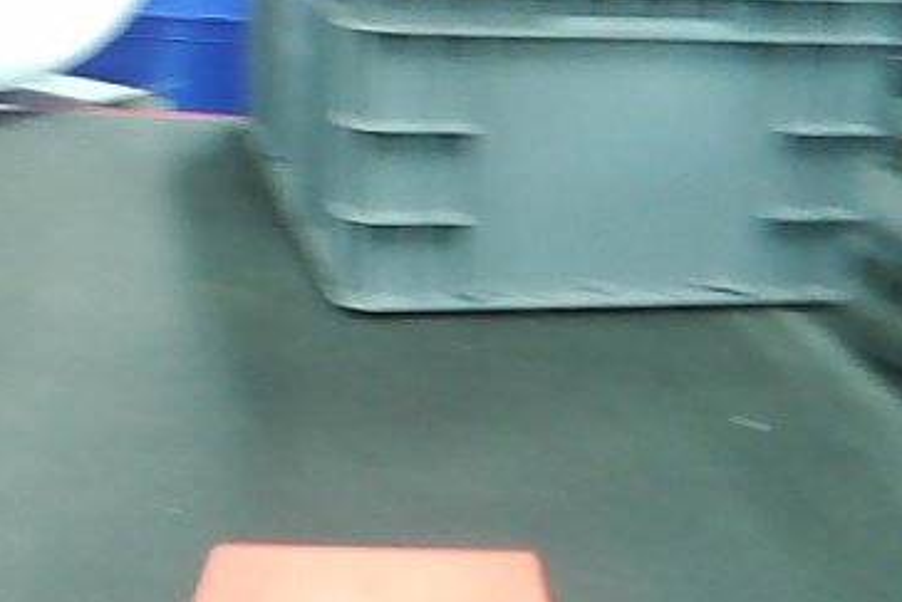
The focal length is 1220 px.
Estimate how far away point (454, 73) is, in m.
0.82
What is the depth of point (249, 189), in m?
1.14
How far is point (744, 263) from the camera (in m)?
0.93
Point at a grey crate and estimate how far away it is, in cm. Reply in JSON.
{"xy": [640, 147], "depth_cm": 87.2}
